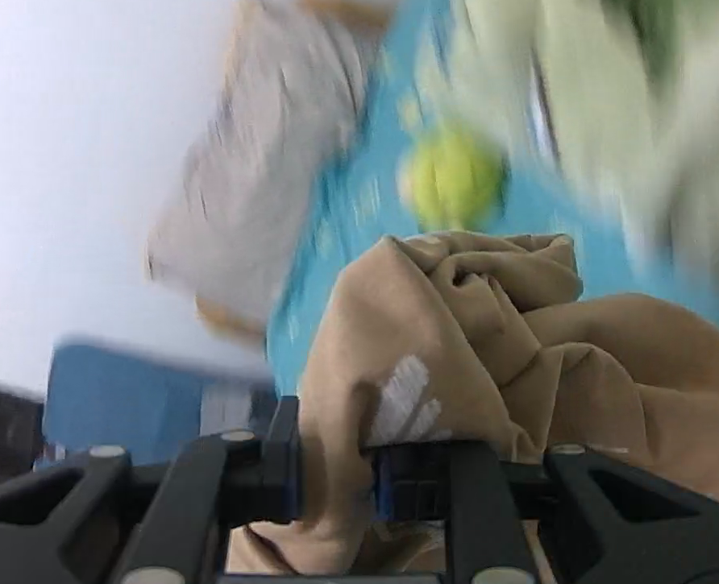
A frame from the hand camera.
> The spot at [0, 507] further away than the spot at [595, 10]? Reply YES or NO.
NO
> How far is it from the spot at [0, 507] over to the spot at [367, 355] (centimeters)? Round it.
7 centimeters
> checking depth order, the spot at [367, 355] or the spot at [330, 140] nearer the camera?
the spot at [367, 355]
